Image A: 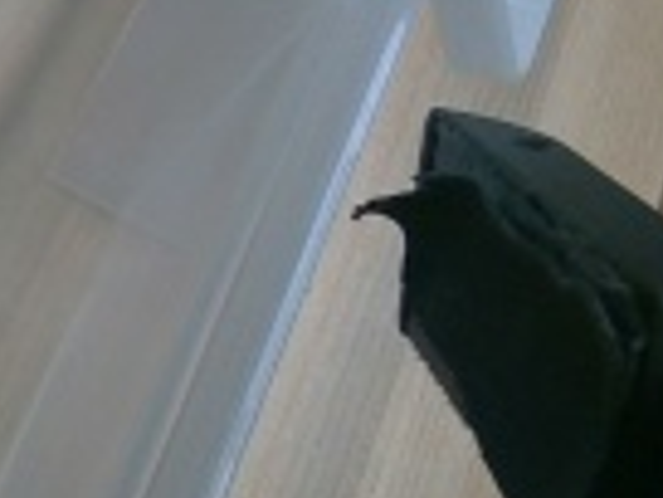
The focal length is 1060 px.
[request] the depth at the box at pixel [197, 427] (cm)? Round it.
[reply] 19 centimeters
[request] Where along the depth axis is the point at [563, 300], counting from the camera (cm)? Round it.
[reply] 9 centimeters
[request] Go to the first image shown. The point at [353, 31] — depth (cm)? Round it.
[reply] 11 centimeters
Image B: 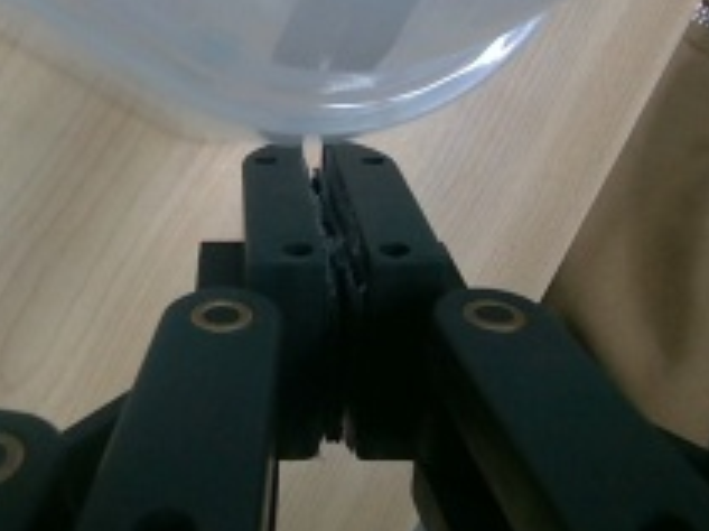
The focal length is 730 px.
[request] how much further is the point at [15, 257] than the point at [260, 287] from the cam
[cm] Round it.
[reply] 10 centimeters
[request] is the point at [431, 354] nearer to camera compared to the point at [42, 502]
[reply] No
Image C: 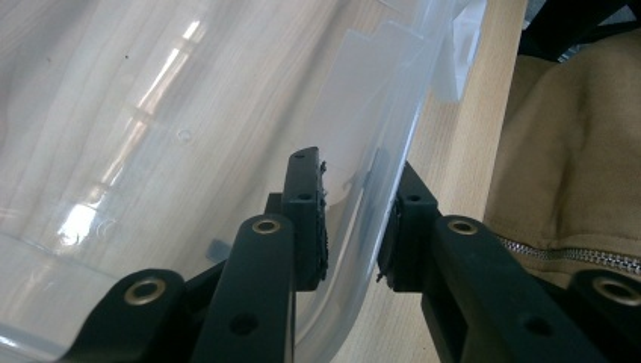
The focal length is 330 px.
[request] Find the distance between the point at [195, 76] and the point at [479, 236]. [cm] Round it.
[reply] 16 centimeters
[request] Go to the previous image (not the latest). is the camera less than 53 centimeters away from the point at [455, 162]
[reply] Yes
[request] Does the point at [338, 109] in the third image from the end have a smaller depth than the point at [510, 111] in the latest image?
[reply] Yes
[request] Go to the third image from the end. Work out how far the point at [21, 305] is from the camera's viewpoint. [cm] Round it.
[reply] 18 centimeters
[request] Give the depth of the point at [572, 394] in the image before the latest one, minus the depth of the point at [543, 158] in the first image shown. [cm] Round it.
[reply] -4 centimeters
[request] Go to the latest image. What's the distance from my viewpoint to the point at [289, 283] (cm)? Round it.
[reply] 6 centimeters
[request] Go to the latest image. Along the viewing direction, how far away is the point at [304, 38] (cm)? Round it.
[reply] 19 centimeters
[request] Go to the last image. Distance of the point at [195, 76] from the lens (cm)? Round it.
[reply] 17 centimeters
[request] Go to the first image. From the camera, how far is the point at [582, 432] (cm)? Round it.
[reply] 9 centimeters
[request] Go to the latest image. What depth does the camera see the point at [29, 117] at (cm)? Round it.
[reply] 15 centimeters
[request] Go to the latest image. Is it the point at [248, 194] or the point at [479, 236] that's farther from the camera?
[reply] The point at [248, 194]
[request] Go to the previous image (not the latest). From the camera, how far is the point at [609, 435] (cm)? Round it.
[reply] 6 centimeters
